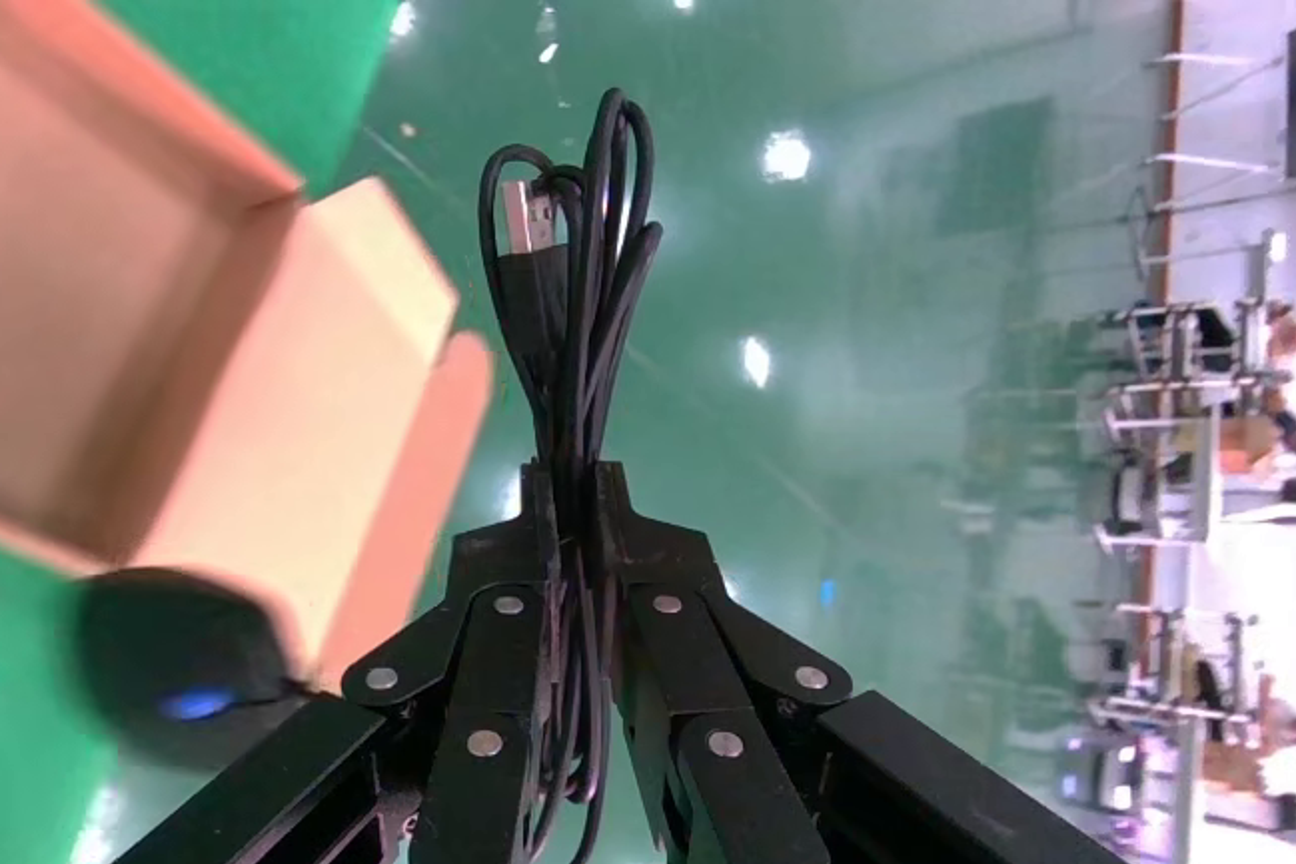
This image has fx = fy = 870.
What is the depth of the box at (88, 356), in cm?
44.8
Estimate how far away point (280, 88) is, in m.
0.521
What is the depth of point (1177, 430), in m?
4.736
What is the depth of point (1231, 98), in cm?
439.1
